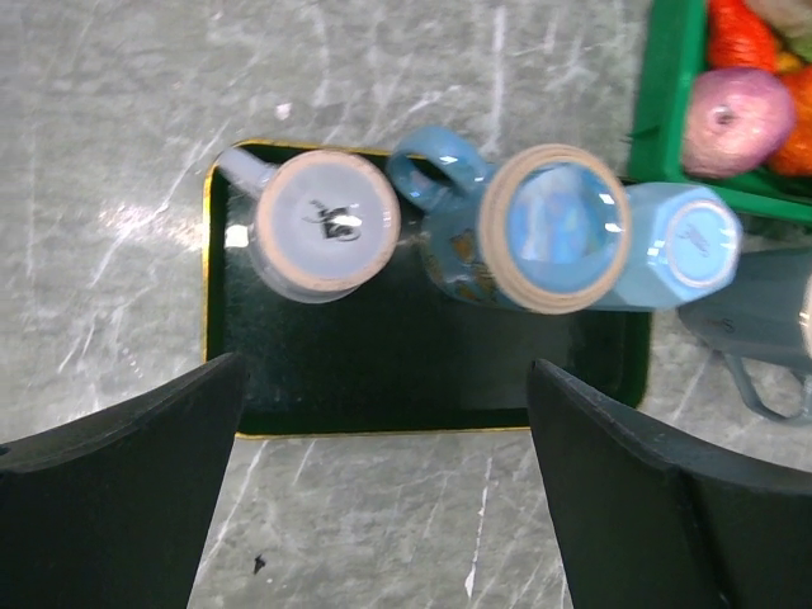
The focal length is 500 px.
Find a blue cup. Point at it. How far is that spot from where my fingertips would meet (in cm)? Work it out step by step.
Where the fingertips would meet: pixel (384, 366), depth ≈ 14.9 cm
Blue cup: pixel (528, 234), depth ≈ 23.6 cm
Forward = object depth - fingertip depth = 23.6 - 14.9 = 8.7 cm
Right of the fingertips ≈ 6.5 cm
Down from the fingertips ≈ -5.3 cm
Distance = √(forward² + right² + down²) = √(8.7² + 6.5² + (-5.3)²) = 12.1 cm
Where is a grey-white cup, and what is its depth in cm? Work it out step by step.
Location: (325, 216)
Opposite edges: (297, 155), (347, 293)
Span in the image = √((347 - 297)² + (293 - 155)²) = 147 px
Actual span ≈ 6.8 cm
Depth = focal length × actual span / span in the image = 500 × 6.8 / 147 = 23.1 cm
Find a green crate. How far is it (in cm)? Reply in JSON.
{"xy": [678, 22], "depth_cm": 32.9}
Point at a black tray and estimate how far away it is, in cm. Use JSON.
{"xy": [396, 355], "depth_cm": 34.5}
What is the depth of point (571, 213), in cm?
24.0
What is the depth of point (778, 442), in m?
0.436
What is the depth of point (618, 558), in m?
0.085
